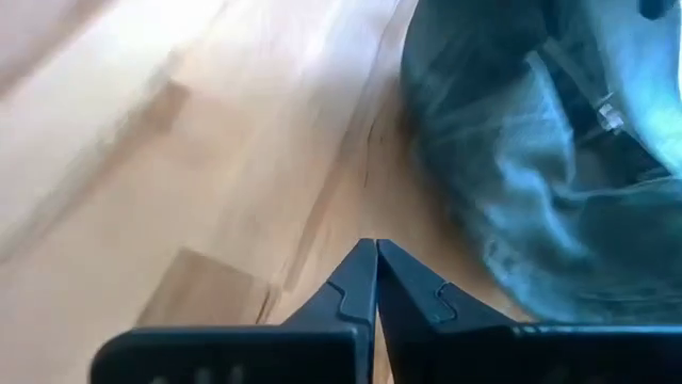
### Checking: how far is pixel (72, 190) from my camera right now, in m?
0.125m.

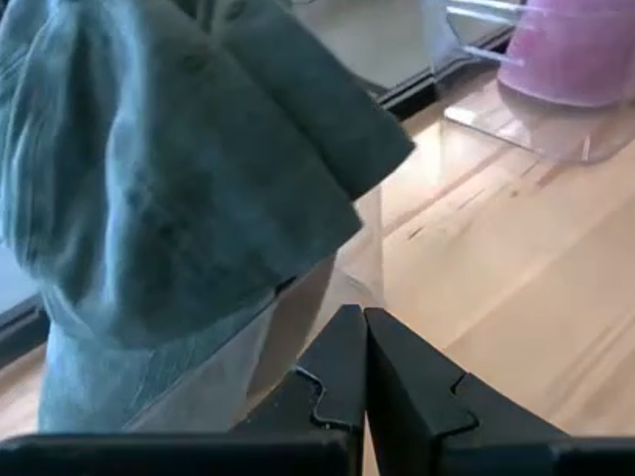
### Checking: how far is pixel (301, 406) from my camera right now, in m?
0.063m.

